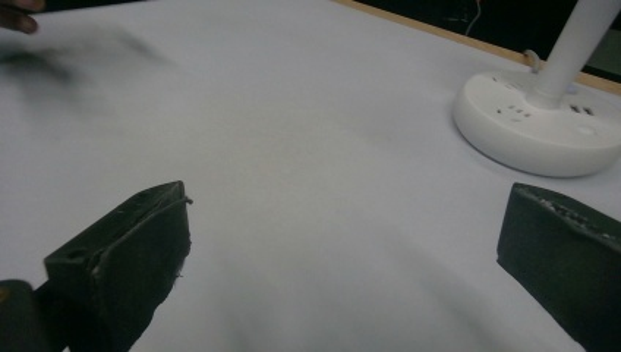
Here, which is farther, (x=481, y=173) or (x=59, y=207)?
(x=481, y=173)

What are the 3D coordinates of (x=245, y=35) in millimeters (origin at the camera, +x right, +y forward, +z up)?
(-82, 403, 177)

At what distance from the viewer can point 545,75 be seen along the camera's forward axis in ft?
0.74

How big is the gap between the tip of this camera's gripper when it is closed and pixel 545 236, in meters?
0.06

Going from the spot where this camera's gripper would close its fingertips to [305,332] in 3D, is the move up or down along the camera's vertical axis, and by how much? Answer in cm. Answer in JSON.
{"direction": "down", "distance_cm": 6.3}

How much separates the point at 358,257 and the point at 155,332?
0.10 m

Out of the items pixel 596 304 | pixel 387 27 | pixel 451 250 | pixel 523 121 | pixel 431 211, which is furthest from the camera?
pixel 387 27

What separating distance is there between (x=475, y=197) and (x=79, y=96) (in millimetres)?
331

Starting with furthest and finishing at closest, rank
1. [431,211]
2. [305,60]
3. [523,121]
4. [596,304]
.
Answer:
[305,60] > [523,121] > [431,211] > [596,304]

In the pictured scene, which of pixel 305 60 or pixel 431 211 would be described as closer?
pixel 431 211

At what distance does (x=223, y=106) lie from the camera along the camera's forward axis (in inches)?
10.95

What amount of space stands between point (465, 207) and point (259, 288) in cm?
13.4

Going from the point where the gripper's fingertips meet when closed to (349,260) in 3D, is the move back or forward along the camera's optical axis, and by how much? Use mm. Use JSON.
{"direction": "forward", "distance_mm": 56}

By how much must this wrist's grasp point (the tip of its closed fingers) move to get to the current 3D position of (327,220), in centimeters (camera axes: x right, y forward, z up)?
(0.1, 7.5, -2.0)

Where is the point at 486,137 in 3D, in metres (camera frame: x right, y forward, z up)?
(0.128, 0.229, 0.028)

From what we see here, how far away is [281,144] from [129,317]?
0.622 feet

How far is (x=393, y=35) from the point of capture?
16.66 inches

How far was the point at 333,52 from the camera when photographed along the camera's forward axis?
1.229ft

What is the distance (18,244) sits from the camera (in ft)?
0.55

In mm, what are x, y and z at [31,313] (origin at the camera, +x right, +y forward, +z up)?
(-42, 48, -21)

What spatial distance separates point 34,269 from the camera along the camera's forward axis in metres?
0.16

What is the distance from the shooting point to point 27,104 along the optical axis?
26.6cm

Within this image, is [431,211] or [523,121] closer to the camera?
[431,211]

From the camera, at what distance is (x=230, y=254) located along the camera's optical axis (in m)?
0.17

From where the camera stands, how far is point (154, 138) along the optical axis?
0.24 m

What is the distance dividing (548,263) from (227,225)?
5.91 inches

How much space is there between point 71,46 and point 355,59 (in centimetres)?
32.3
